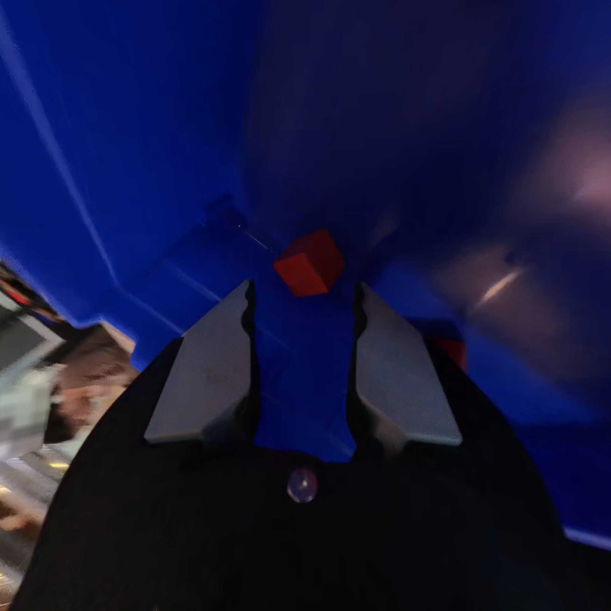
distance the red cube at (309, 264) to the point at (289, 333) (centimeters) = 4.7
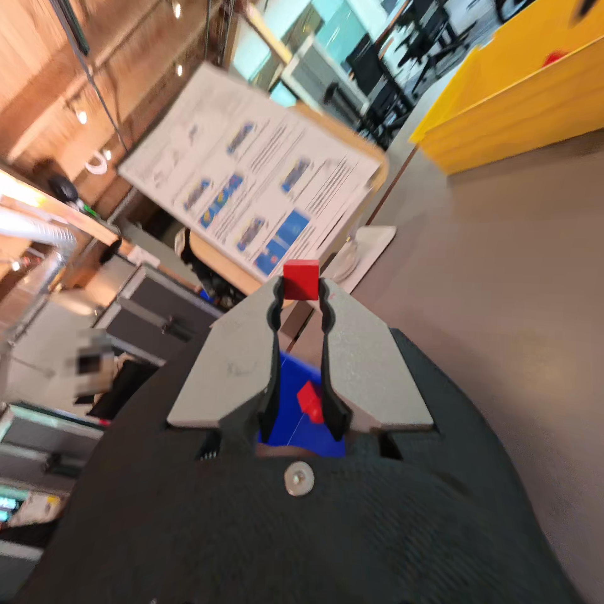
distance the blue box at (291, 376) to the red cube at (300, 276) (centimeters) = 28.5
